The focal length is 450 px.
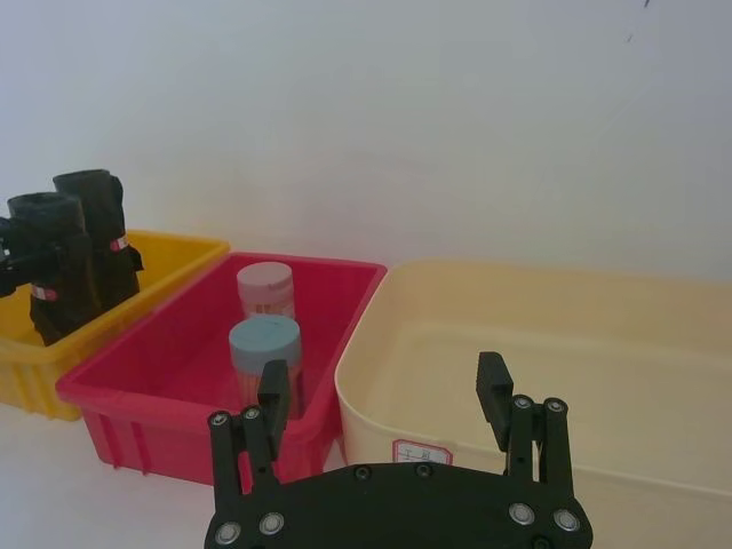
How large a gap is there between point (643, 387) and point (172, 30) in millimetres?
594

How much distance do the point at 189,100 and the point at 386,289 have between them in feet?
1.099

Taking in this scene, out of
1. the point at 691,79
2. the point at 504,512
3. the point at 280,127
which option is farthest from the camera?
the point at 280,127

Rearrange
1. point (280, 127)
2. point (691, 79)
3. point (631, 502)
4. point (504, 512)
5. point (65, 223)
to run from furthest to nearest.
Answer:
point (280, 127) > point (691, 79) > point (65, 223) > point (631, 502) > point (504, 512)

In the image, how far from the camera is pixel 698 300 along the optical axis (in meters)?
0.401

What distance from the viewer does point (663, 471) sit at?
311 millimetres

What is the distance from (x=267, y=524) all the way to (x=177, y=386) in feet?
1.037

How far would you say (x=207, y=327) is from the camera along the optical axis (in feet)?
1.431

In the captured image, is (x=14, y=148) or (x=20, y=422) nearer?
(x=20, y=422)

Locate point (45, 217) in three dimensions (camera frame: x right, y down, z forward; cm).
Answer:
(-23.0, -4.1, 31.8)

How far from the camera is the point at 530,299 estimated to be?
0.438 metres

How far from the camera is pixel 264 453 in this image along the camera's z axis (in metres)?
0.134

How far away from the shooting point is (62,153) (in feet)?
2.017

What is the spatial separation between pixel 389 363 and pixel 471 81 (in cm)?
27.7

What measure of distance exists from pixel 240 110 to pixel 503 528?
1.671 ft

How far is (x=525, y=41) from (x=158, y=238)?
441mm

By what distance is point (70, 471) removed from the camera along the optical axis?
0.307 meters

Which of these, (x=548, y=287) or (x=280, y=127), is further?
(x=280, y=127)

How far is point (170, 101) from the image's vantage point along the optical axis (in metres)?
0.531

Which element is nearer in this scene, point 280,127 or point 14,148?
point 280,127

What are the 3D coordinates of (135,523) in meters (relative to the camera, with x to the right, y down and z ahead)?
(-0.143, 0.153, 0.274)

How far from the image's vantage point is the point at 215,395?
0.374 metres

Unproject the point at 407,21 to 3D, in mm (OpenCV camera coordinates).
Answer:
(37, -239, 421)
